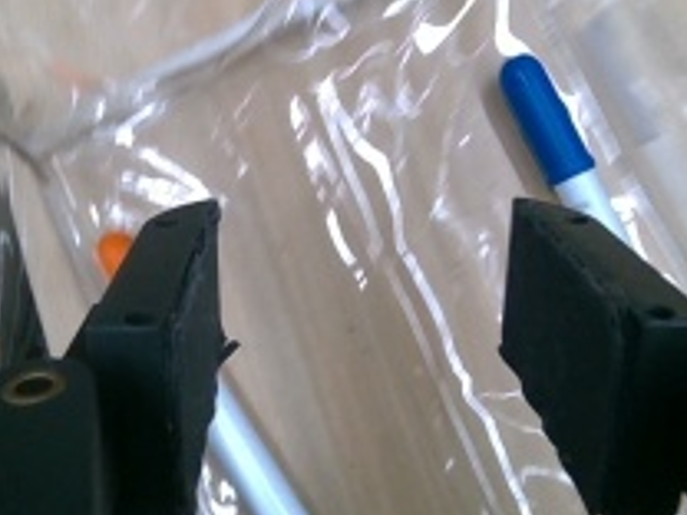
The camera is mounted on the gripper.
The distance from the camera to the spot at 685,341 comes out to 0.072 metres.
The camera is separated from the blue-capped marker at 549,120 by 0.248 metres.
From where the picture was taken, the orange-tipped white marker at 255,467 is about 0.233 metres away.
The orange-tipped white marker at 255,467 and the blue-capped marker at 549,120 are 0.152 metres apart.
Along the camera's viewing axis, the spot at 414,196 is 0.256 metres out.
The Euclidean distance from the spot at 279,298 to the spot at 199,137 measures 0.065 metres.
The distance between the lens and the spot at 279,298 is 0.251 metres.
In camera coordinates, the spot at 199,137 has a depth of 0.255 metres.
